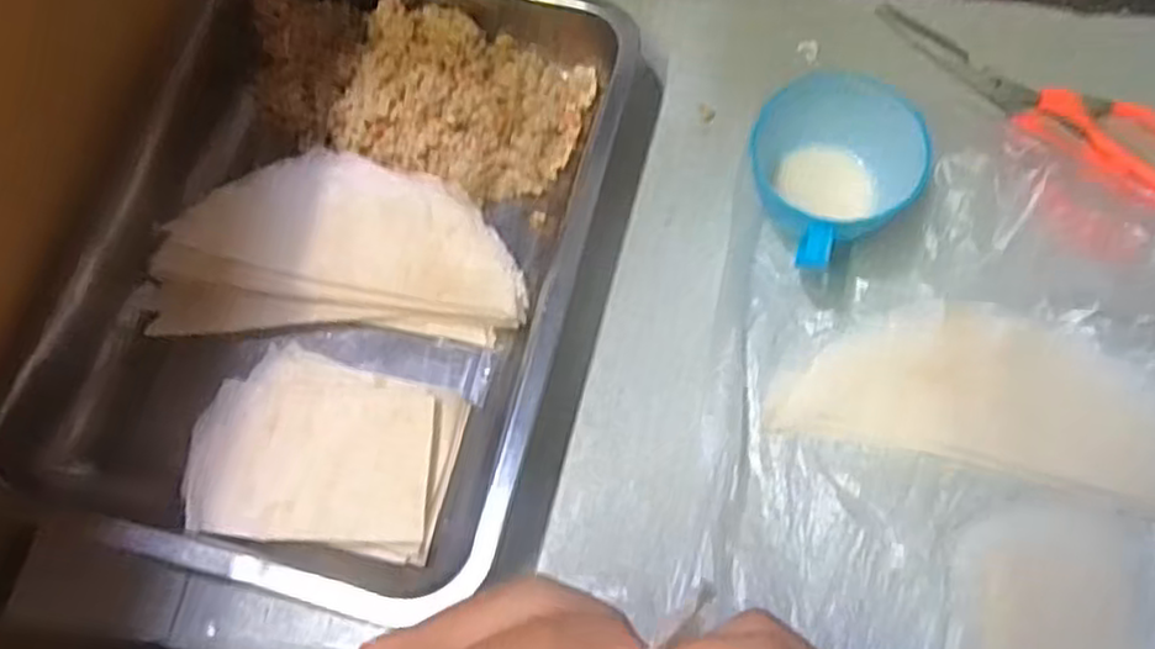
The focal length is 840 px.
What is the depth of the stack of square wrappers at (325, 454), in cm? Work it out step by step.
Opposite edges: (192, 430), (448, 482)
Actual size ≈ 13.0 cm
Size in the image = √((448 - 192)² + (482 - 430)²) = 261 px
Distance from the camera = focal length × actual size / size in the image = 840 × 13.0 / 261 = 41.8 cm
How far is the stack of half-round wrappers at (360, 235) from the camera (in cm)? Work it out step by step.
Opposite edges: (149, 263), (523, 275)
Actual size ≈ 20.6 cm
Size in the image = √((523 - 149)² + (275 - 263)²) = 374 px
Distance from the camera = focal length × actual size / size in the image = 840 × 20.6 / 374 = 46.3 cm
